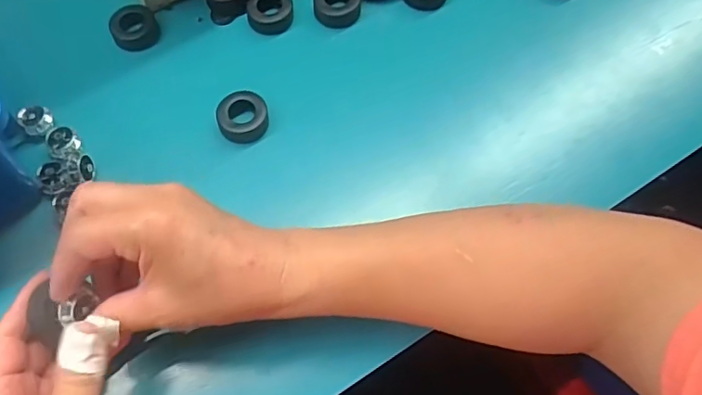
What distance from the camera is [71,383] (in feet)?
0.85

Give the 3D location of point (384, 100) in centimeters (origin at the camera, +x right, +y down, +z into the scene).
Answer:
(2.5, -7.6, 44.4)

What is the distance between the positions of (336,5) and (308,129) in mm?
122

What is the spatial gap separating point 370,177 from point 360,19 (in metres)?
0.15

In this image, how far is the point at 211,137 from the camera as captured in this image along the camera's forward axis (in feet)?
1.36

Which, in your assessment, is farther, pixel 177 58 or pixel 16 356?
pixel 177 58

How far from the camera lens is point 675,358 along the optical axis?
27.3cm

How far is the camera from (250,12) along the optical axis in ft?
1.52

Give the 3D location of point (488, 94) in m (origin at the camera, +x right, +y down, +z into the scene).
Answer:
(0.105, -0.081, 0.451)

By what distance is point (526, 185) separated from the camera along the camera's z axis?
1.353ft

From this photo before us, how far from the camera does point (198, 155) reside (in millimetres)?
408

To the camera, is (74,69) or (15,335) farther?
(74,69)

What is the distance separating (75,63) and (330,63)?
0.21m

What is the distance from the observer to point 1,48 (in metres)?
0.43

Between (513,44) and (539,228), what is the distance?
224mm

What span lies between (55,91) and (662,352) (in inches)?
17.21

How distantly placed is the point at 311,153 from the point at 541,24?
0.23m

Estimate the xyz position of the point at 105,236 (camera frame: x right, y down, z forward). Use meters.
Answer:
(-0.120, 0.019, 0.258)

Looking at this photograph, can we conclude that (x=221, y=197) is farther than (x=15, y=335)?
Yes

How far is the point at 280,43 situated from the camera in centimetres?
46.2

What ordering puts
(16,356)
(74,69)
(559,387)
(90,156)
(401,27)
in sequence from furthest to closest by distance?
(559,387)
(401,27)
(74,69)
(90,156)
(16,356)

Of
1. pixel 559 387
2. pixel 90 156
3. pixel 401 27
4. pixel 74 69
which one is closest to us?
pixel 90 156

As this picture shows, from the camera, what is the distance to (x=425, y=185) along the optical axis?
0.41m
